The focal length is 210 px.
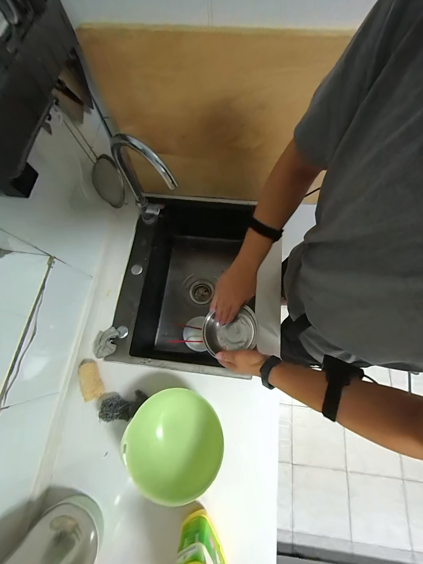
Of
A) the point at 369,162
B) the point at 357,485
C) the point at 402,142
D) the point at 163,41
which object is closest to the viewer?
the point at 402,142

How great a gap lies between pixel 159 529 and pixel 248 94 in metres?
1.155

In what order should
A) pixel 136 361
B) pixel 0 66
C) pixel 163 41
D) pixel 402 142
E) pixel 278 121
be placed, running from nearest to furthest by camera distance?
pixel 402 142 → pixel 0 66 → pixel 163 41 → pixel 278 121 → pixel 136 361

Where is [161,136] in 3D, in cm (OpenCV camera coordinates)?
(-14.4, -41.7, 60.1)

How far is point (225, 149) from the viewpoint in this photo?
597 mm

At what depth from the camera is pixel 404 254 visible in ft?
0.675

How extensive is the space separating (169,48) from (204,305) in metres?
0.762

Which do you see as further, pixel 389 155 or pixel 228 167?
pixel 228 167

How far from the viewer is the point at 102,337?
62.2cm

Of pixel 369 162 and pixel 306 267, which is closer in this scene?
pixel 369 162

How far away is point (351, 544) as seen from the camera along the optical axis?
1114 mm

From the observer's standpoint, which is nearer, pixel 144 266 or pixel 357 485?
pixel 144 266

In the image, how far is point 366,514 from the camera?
107.2cm

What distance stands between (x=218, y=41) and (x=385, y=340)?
1.963 ft

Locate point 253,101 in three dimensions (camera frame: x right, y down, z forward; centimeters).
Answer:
(10.0, -43.5, 50.5)

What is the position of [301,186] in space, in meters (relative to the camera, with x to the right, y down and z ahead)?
(0.172, -0.183, 0.402)

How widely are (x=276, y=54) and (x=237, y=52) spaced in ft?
0.268

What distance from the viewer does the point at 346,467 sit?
3.805 feet

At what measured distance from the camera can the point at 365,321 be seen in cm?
27.5

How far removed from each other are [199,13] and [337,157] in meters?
0.418

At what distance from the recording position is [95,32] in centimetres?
38.7

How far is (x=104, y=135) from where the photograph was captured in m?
0.640

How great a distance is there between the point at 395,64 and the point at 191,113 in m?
0.459
